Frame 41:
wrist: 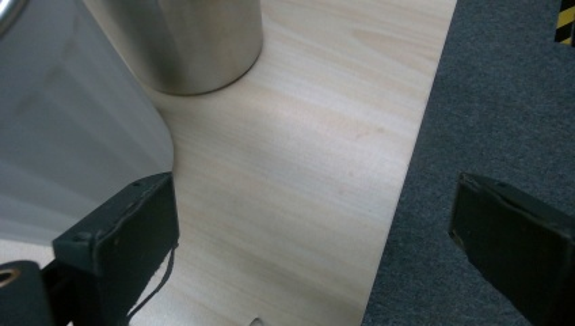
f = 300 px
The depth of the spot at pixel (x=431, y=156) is 83.8 cm.
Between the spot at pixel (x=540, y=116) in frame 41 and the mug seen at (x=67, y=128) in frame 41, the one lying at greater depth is the spot at pixel (x=540, y=116) in frame 41.
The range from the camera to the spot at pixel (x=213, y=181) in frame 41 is 15.4 cm.
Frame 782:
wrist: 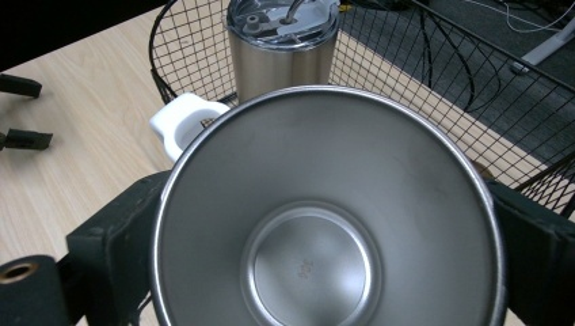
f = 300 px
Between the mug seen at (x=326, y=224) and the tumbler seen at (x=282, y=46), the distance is 14.9 cm.
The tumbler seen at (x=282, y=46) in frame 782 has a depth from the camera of 20.6 cm.
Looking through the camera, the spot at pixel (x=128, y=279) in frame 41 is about 6.6 cm away.
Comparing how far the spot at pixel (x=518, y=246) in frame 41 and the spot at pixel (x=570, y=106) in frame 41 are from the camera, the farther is the spot at pixel (x=570, y=106) in frame 41.
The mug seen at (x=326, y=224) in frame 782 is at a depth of 9.9 cm.
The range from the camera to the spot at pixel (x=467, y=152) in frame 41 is 83.8 cm.
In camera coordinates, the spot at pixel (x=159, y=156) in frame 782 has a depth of 36.0 cm.
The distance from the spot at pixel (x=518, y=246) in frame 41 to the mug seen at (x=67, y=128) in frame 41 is 12.3 cm.
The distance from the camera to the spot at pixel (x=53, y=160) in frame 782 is 35.5 cm.
